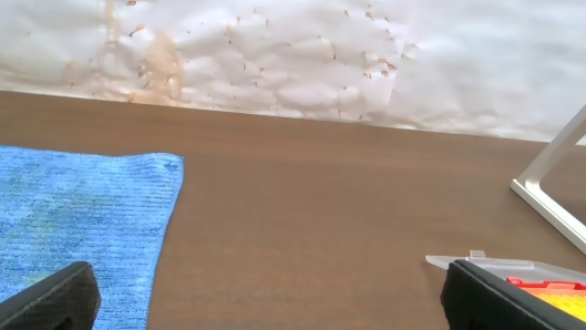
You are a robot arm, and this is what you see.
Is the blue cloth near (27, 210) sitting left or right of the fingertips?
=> Left.
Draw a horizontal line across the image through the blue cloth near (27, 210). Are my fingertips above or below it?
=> Below.
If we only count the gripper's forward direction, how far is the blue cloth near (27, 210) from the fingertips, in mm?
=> 199mm.
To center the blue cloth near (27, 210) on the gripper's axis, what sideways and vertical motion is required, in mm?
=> Left 242mm; down 133mm.
